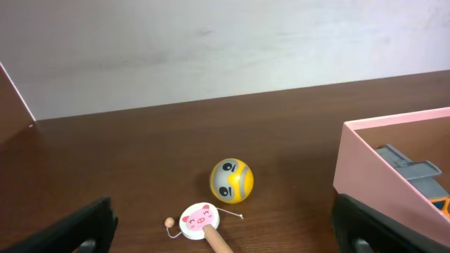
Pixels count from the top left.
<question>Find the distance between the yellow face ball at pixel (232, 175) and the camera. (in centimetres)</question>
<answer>Measured from the camera, the yellow face ball at pixel (232, 175) is 28.2 cm away.</answer>
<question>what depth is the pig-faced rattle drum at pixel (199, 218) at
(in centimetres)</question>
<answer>The distance between the lens and the pig-faced rattle drum at pixel (199, 218) is 28.3 cm.</answer>
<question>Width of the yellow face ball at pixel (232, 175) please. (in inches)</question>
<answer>The yellow face ball at pixel (232, 175) is approximately 2.2 in in width.</answer>
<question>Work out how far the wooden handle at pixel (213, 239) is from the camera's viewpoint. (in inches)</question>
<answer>In camera coordinates, the wooden handle at pixel (213, 239) has a depth of 10.0 in.</answer>
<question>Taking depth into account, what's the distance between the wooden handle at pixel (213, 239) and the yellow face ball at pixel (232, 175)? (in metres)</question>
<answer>The distance from the wooden handle at pixel (213, 239) to the yellow face ball at pixel (232, 175) is 0.076 m.</answer>
